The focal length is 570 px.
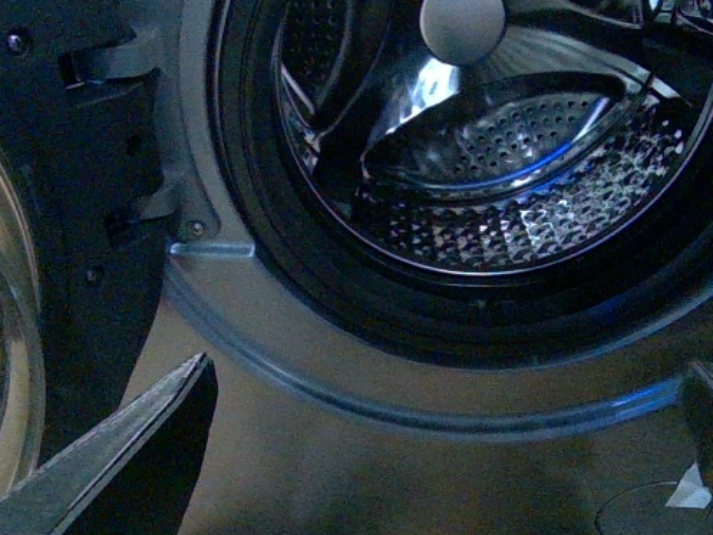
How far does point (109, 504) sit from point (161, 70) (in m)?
0.315

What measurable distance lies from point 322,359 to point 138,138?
22.5 centimetres

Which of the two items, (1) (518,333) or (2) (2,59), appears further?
(1) (518,333)

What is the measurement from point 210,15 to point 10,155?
13.4 cm

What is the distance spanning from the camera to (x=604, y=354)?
18.01 inches

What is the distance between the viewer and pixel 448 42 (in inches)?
29.64

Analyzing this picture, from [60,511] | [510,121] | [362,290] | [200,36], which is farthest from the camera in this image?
[510,121]

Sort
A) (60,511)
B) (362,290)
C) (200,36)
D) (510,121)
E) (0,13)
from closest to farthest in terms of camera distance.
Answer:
(60,511) < (0,13) < (200,36) < (362,290) < (510,121)

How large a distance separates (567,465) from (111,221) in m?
0.448

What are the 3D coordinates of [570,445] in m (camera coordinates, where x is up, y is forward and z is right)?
(-0.165, 0.517, 0.198)

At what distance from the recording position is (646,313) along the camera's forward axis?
17.72 inches

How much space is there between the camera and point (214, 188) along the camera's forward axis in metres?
0.389

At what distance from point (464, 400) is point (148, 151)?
1.047 ft

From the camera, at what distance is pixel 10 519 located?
65 mm

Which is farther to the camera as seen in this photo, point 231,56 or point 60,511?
point 231,56

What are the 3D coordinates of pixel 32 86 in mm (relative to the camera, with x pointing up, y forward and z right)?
(81, 264, -145)

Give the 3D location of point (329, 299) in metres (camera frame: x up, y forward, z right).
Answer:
(-0.024, 0.447, -0.020)

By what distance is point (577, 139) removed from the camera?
0.663 m

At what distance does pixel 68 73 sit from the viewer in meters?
0.299

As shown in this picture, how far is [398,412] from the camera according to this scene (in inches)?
19.62

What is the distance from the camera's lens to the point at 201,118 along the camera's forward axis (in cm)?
35.9

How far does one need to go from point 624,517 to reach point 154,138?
1.871ft

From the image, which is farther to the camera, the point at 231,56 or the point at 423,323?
the point at 423,323
